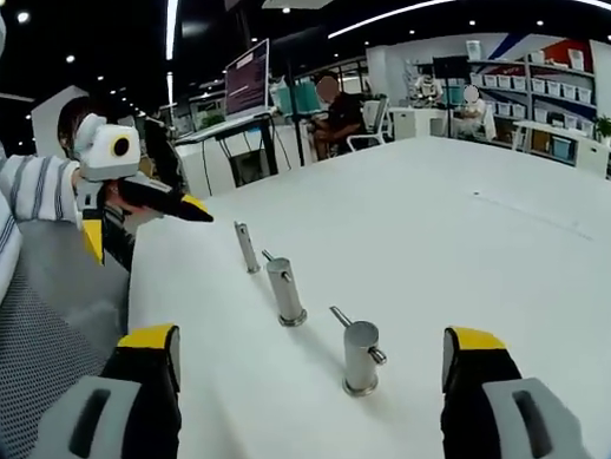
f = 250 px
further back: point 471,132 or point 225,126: point 471,132
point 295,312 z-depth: 213 millimeters
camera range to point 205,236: 410 millimeters
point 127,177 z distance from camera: 254 millimeters
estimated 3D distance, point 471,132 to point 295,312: 4456 millimeters
